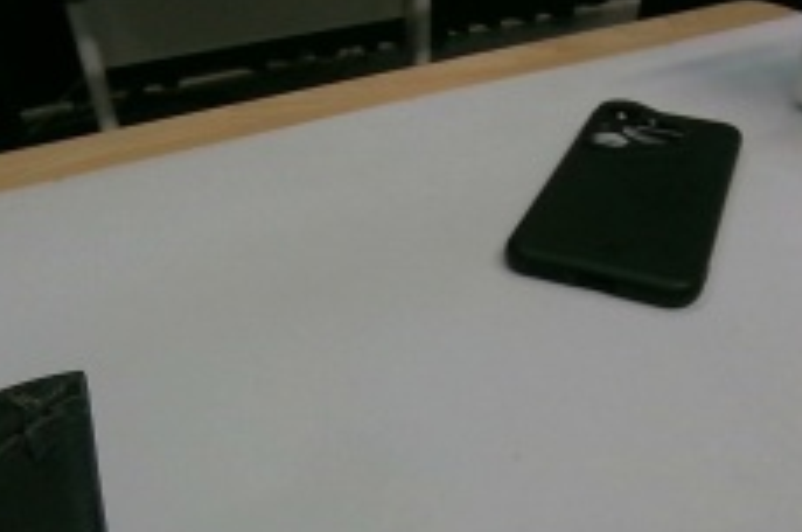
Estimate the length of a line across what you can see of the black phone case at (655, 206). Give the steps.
True size ≈ 7.5 cm
Endpoints: (551, 179), (720, 223)
Apparent size = √((720 - 551)² + (223 - 179)²) = 175 px
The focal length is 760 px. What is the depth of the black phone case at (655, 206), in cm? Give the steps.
Distance = focal length · true size / apparent size = 760 · 7.5 / 175 = 32.6 cm
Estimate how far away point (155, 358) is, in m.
0.27
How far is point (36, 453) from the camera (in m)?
0.08
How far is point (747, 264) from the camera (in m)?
0.31
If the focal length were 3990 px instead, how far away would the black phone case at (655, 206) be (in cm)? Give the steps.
Distance = focal length · true size / apparent size = 3990 · 7.5 / 175 = 171.0 cm
